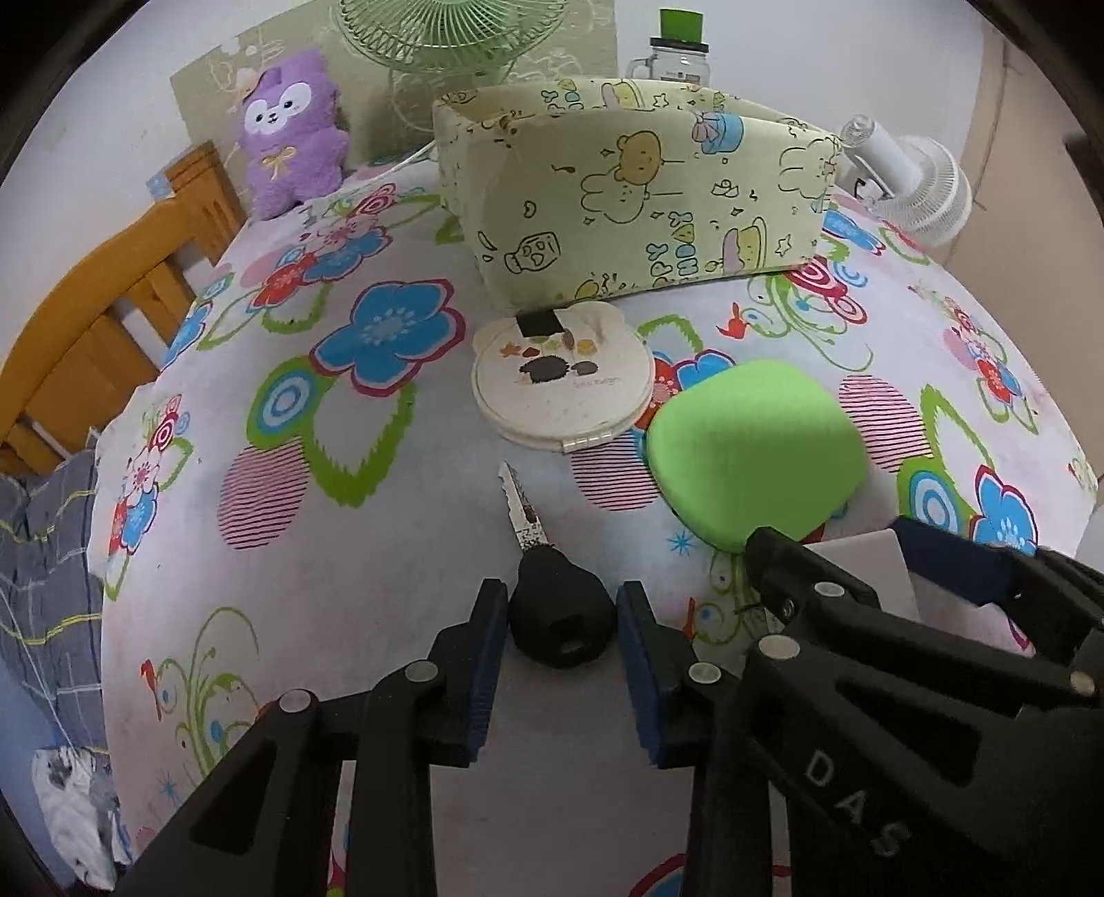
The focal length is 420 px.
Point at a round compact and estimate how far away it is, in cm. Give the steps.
Pixel: (564, 375)
Opposite edges: (475, 398), (652, 360)
Span in pixels = sqrt((652 - 475)**2 + (398 - 360)**2) = 181 px
Real span ~ 7.2 cm
Distance from the camera = focal length * real span / span in pixels = 420 * 7.2 / 181 = 16.7 cm
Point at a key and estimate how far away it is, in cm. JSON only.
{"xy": [546, 588], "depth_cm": 12.4}
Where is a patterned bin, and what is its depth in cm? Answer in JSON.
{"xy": [634, 201], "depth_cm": 14.5}
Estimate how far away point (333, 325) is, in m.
0.208
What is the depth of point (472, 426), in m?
0.164
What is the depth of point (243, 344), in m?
0.213
